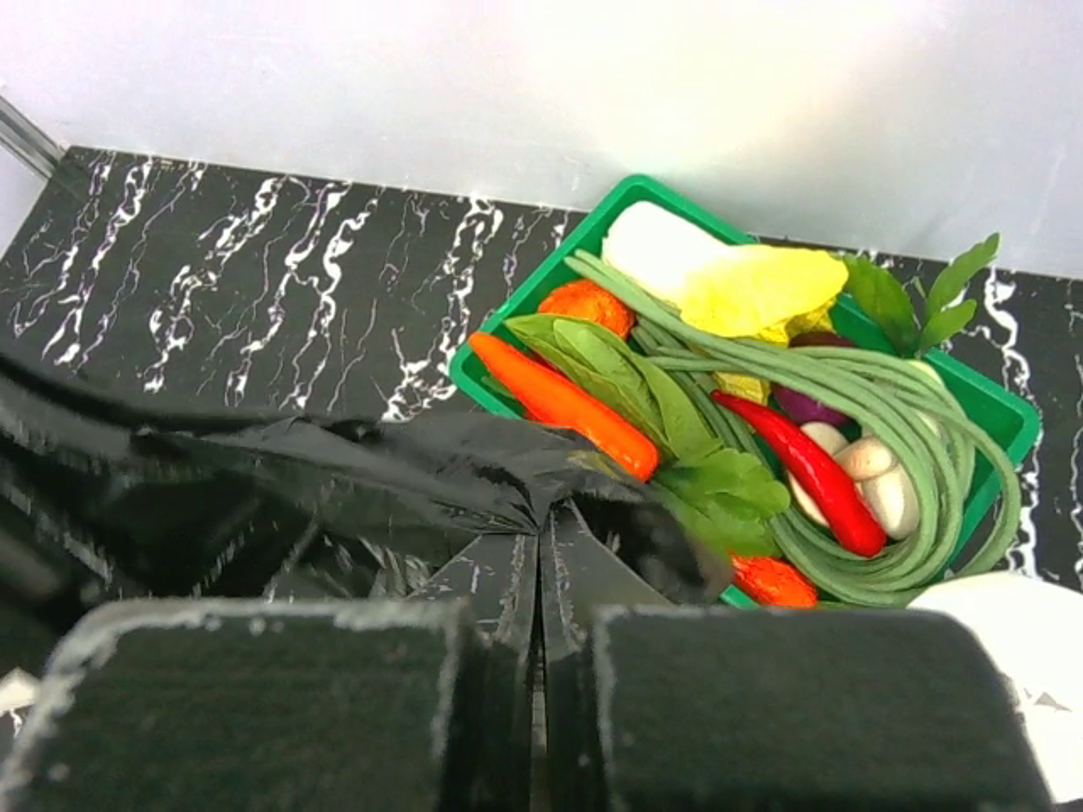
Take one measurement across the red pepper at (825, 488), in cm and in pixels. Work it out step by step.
Real size ~ 13.8 cm
Edge pixels: (747, 399), (880, 551)
Apparent size = sqrt((880 - 747)**2 + (551 - 399)**2) = 202 px
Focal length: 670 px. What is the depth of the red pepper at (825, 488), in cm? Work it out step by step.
Depth = focal length * real size / apparent size = 670 * 13.8 / 202 = 45.8 cm
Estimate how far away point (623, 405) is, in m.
0.492
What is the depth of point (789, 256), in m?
0.484
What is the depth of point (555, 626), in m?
0.074
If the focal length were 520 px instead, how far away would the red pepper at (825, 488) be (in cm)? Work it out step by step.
Depth = focal length * real size / apparent size = 520 * 13.8 / 202 = 35.5 cm
